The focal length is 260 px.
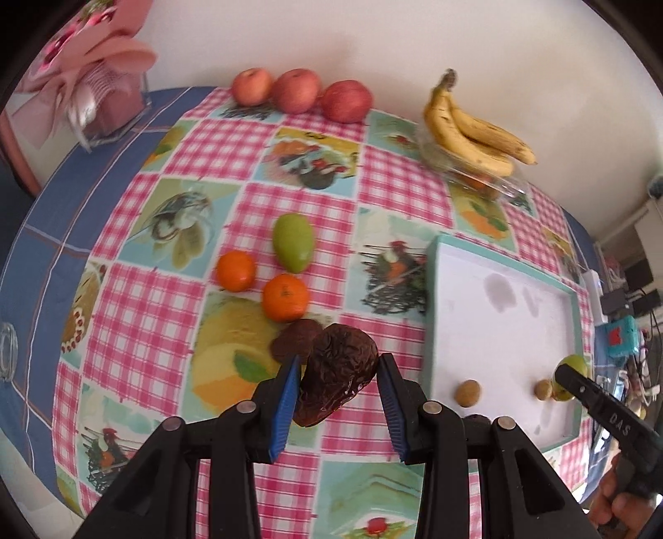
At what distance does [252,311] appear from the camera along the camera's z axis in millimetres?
208

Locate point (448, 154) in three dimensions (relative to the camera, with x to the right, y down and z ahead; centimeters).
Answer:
(14.1, -17.3, 26.3)

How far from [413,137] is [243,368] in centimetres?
41.3

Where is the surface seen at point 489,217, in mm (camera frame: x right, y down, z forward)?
(223, -108, 310)

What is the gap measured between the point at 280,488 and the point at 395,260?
0.239 metres

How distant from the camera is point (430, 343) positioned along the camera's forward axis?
205 mm

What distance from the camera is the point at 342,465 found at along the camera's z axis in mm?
176

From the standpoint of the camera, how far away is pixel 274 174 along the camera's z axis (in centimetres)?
26.1

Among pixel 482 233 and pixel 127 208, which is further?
pixel 482 233

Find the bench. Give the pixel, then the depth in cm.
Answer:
[137,299], 18.7 cm

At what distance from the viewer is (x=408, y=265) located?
0.256 meters

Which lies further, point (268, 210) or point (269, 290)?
point (268, 210)

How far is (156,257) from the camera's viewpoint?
205 millimetres

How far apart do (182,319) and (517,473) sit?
23.8cm

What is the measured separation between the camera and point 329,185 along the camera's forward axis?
0.269m

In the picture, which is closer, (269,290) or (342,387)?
(342,387)

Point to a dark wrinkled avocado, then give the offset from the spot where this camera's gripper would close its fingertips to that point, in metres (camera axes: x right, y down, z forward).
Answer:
(337,373), offset (0.001, 0.000, -0.025)

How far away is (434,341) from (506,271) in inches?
6.62

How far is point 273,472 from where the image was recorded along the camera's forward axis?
163 mm
